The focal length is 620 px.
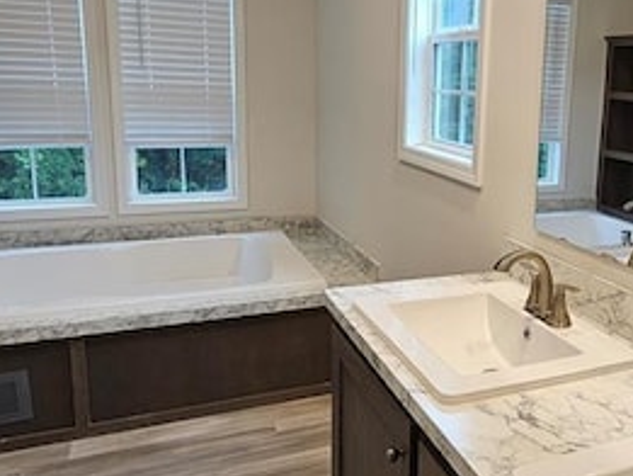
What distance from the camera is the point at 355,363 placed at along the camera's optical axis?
1.56m

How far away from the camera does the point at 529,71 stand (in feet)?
5.44

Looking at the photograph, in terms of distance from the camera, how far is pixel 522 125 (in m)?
1.72

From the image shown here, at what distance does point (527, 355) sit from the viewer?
1.49 metres

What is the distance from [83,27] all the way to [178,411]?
206 cm

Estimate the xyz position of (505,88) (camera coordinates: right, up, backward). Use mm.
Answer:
(577, 453, -1794)

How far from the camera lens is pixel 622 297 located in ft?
4.50

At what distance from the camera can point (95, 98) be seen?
366 cm

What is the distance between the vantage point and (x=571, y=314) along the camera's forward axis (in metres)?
1.51

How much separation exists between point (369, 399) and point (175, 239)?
2.60 m

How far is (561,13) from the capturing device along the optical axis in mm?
1526

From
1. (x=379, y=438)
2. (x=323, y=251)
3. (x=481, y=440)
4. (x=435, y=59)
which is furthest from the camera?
(x=323, y=251)

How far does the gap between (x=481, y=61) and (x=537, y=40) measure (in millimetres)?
304

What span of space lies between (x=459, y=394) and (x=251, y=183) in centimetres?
299

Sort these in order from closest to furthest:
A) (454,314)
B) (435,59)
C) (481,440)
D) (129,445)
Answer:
(481,440), (454,314), (435,59), (129,445)

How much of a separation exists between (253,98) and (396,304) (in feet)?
8.29

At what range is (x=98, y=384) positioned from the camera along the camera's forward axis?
287 cm

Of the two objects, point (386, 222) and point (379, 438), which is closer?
point (379, 438)

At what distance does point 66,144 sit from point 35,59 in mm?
460

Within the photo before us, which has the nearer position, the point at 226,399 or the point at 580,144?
the point at 580,144

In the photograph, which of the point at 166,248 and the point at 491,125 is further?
the point at 166,248

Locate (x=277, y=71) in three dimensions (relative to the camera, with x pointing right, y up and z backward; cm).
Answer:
(-21, 101, -385)

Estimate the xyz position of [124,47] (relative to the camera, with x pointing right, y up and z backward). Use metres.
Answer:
(-1.01, 1.05, -3.62)
